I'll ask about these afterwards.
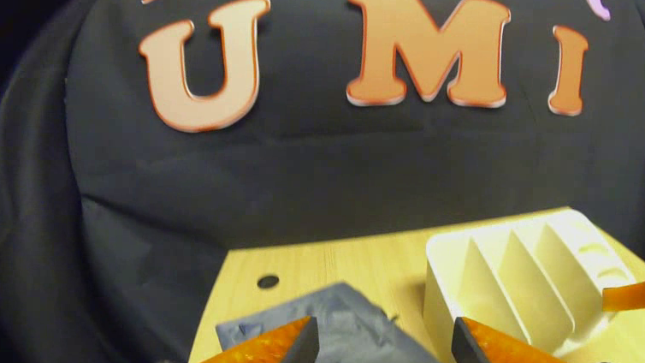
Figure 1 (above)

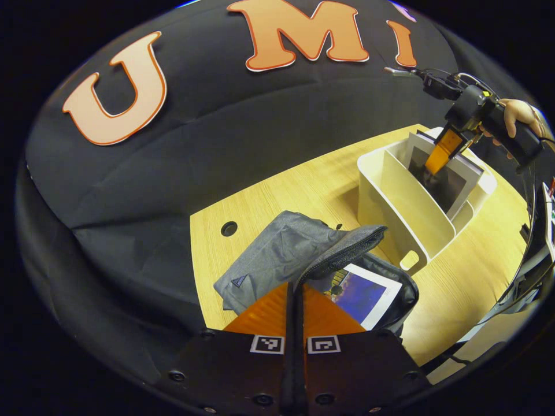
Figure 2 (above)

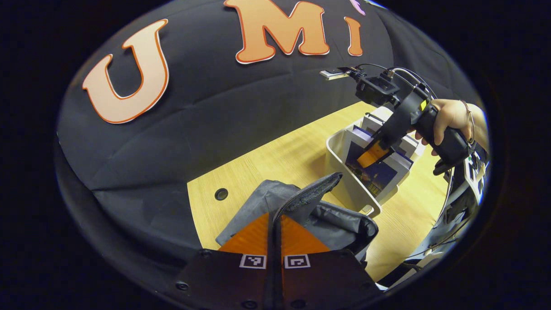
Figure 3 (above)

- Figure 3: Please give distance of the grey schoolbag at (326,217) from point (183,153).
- My estimate is 52 cm.
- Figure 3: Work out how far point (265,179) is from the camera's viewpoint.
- About 53 cm.
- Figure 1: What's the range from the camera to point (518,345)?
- I'd estimate 8 cm.
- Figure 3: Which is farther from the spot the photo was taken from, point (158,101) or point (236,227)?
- The farther one is point (236,227).
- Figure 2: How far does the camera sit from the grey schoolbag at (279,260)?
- 41 cm, roughly.
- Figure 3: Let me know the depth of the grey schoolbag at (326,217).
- Approximately 34 cm.
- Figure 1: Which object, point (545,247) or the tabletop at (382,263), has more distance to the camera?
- The tabletop at (382,263) is farther.
